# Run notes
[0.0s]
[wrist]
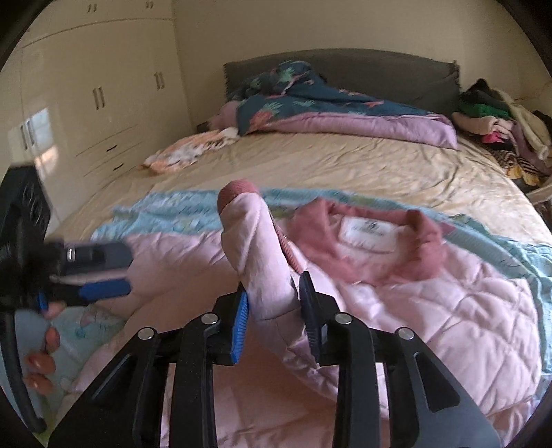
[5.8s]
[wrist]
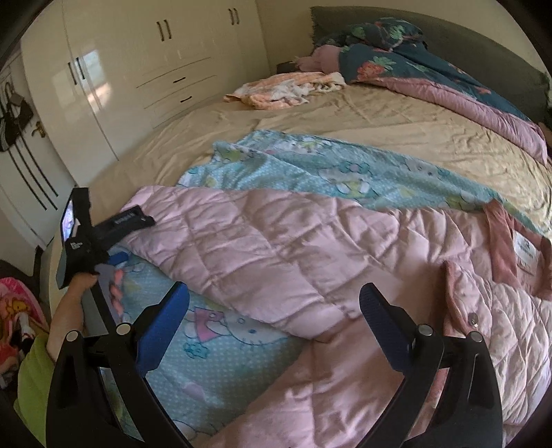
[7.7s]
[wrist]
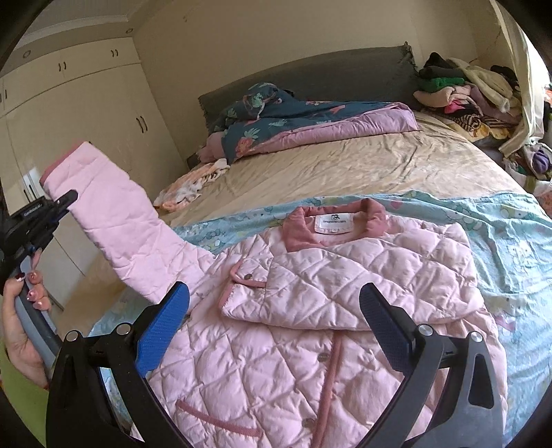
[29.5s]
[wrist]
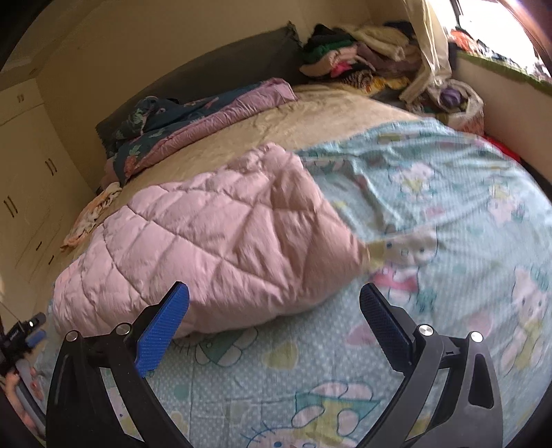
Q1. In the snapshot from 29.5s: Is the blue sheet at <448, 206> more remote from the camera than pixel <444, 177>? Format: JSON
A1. {"estimate": false}

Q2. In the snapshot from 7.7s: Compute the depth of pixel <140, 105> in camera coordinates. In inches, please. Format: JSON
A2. {"estimate_in": 75.5}

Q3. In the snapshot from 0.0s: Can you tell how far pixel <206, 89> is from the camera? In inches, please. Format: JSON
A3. {"estimate_in": 78.3}

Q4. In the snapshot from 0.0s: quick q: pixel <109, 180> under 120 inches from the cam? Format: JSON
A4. {"estimate": true}

